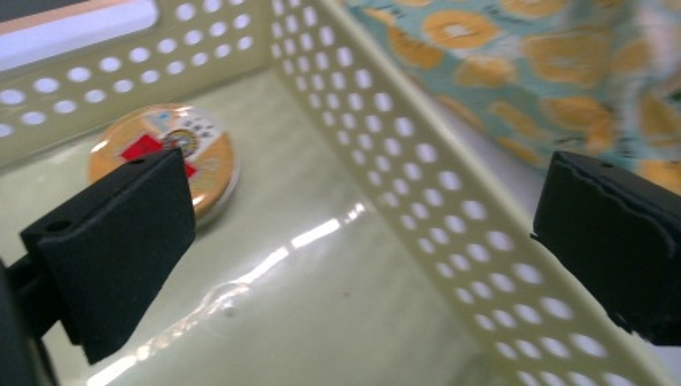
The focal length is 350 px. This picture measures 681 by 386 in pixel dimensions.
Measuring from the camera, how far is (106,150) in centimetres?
17.3

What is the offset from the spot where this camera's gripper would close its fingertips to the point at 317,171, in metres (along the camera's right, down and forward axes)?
(-0.019, -0.009, 0.103)

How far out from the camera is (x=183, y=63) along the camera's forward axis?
0.664ft

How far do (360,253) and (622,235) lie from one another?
137 mm

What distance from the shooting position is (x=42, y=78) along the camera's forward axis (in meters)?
0.167

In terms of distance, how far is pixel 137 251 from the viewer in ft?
0.218

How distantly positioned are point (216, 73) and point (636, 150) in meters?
0.229

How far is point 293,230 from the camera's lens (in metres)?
0.193

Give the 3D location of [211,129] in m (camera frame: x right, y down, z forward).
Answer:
(-0.069, -0.034, 0.185)

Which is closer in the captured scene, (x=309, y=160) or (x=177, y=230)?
(x=177, y=230)

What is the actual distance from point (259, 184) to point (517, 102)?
0.155 meters

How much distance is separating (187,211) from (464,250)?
0.388ft

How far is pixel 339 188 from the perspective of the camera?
0.681 feet

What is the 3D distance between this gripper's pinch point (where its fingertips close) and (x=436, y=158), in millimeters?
50

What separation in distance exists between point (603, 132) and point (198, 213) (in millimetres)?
198

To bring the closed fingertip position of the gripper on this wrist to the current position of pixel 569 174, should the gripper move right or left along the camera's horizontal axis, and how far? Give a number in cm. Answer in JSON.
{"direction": "right", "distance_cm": 4.5}

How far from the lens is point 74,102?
18.3 cm

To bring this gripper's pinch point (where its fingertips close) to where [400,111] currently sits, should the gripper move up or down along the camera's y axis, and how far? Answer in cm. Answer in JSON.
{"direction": "up", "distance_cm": 3.0}

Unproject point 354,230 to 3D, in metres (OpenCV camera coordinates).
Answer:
(0.008, 0.021, 0.198)

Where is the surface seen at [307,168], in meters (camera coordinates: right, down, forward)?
(-0.020, -0.015, 0.211)

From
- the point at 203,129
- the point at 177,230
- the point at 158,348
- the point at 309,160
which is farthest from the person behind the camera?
the point at 309,160

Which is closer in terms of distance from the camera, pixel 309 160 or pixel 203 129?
pixel 203 129

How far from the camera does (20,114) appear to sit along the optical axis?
0.173m

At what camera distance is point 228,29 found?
7.99 inches

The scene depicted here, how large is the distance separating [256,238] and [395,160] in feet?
0.280

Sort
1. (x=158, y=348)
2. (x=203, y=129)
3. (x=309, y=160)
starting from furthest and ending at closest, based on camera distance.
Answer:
(x=309, y=160) → (x=203, y=129) → (x=158, y=348)

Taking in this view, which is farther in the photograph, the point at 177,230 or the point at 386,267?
the point at 386,267
